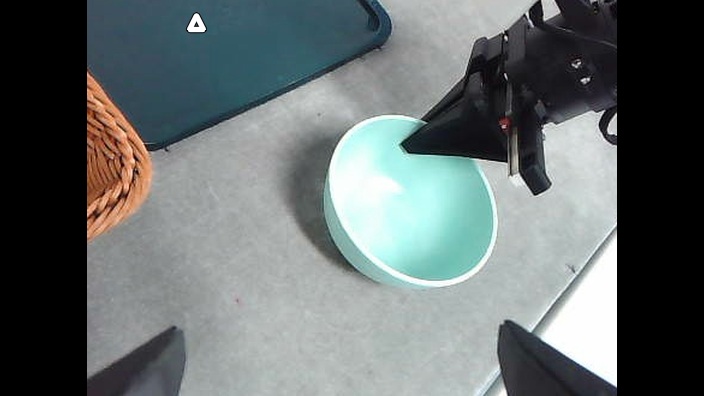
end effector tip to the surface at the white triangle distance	35 cm.
